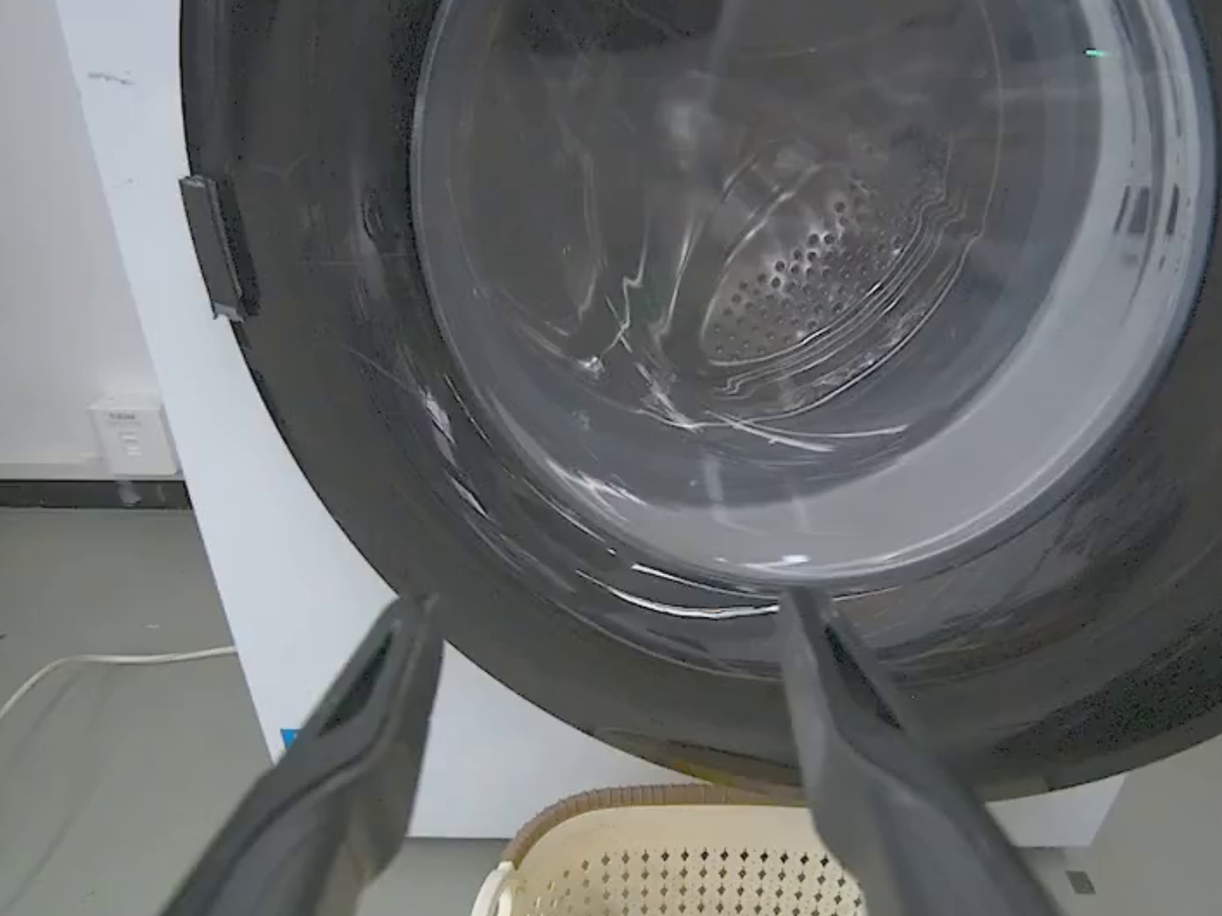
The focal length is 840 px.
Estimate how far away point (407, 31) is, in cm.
35.7
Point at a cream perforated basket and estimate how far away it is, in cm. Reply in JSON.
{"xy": [635, 859], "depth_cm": 53.8}
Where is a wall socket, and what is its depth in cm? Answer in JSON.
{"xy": [128, 413], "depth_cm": 104.2}
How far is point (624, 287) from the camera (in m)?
0.446
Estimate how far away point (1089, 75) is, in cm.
36.8
